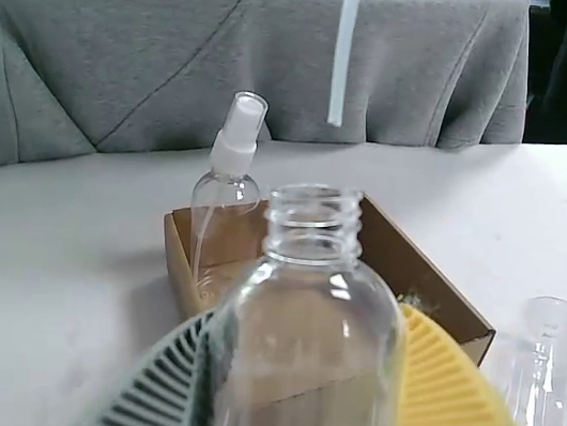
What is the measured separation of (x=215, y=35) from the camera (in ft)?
1.296

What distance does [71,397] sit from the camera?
26.2cm

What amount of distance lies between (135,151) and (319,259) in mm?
417

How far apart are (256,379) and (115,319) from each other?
0.240 meters

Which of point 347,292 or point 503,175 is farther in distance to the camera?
point 503,175

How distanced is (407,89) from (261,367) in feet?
1.475

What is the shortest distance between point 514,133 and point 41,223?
50.0 cm

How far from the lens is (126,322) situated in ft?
1.008

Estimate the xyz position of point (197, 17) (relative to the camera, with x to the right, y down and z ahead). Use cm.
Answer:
(-6.7, -15.2, 38.0)

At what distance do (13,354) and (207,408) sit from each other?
24.2cm

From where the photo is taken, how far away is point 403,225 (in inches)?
16.37

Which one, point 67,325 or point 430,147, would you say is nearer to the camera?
point 67,325

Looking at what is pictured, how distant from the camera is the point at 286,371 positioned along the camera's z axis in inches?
3.70

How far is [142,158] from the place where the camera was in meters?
0.476

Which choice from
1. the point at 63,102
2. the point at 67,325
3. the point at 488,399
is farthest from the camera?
the point at 63,102

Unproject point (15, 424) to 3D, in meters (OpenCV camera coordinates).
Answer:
(-0.137, 0.108, 0.249)

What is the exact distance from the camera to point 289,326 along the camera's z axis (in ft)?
0.311

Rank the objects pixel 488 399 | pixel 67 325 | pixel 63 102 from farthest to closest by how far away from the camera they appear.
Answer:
pixel 63 102 > pixel 67 325 > pixel 488 399

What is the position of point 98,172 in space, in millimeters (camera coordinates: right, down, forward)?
(-172, -37, 453)

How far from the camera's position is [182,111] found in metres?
0.448

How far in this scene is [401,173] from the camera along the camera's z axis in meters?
0.486

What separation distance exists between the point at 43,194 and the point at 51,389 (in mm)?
207
